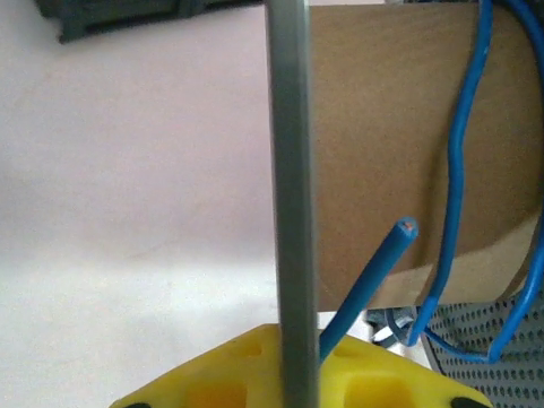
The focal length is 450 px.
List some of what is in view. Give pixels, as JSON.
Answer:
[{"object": "cardboard core", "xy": [385, 109]}, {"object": "blue cable", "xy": [457, 145]}]

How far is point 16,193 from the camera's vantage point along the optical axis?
30.5cm

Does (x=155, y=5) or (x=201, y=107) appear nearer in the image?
(x=155, y=5)

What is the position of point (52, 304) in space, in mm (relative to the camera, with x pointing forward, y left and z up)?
(318, 152, -70)

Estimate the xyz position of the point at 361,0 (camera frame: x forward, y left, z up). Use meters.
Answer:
(0.699, -0.145, 0.330)

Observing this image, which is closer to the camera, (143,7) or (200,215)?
(143,7)

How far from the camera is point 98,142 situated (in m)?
0.350

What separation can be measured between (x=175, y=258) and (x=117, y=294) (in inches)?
2.37

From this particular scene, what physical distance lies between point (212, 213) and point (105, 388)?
170 mm

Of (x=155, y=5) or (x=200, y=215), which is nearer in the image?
(x=155, y=5)

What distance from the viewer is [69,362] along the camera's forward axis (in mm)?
323

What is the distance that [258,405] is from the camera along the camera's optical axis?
0.066 metres

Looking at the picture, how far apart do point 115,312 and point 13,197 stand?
4.46 inches

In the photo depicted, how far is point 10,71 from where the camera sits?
30.7 cm

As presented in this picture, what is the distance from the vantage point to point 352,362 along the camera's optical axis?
0.251 feet

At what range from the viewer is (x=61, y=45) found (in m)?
0.334

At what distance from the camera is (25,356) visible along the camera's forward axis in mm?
302

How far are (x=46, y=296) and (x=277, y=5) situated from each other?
32.4 centimetres
